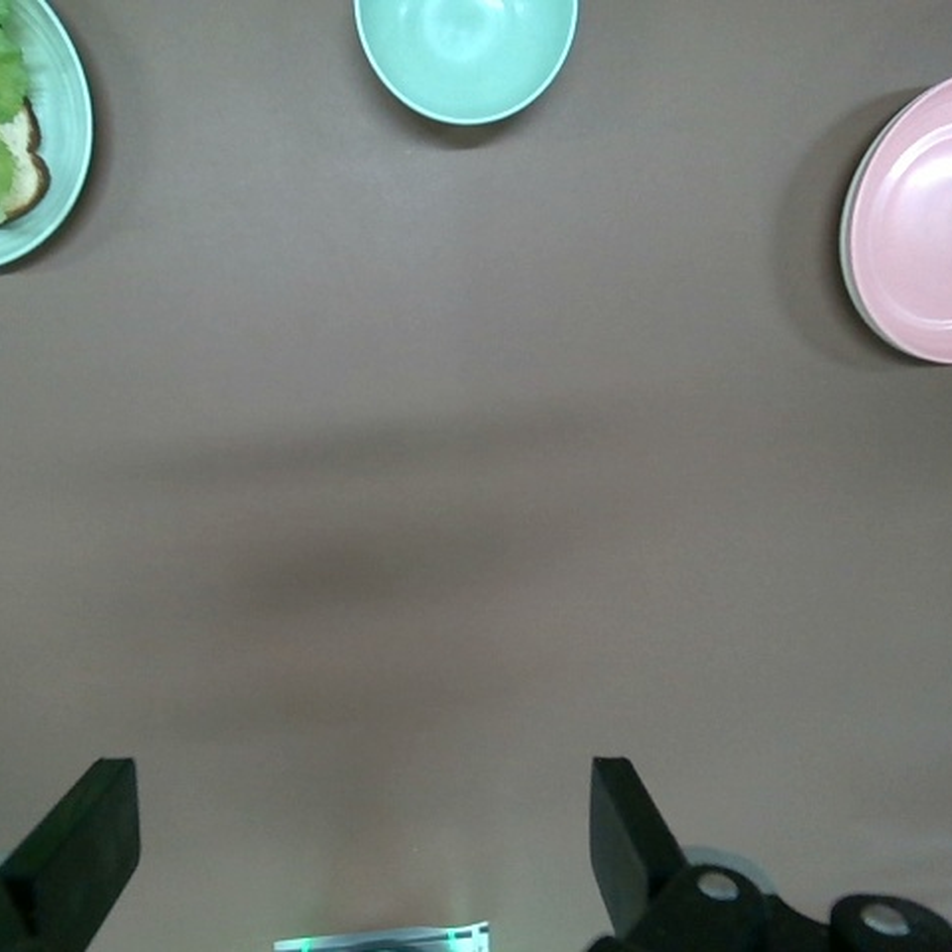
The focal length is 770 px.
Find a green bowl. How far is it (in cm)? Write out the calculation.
Pixel: (467, 52)
Edge pixels: (369, 63), (562, 63)
Apparent size = 562 - 369 = 193 px
True size: about 11.9 cm
Depth = focal length * true size / apparent size = 770 * 11.9 / 193 = 47.5 cm
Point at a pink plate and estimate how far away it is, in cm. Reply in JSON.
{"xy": [949, 217], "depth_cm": 55.2}
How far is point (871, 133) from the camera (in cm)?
54.2
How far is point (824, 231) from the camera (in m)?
0.557
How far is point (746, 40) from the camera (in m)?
0.521
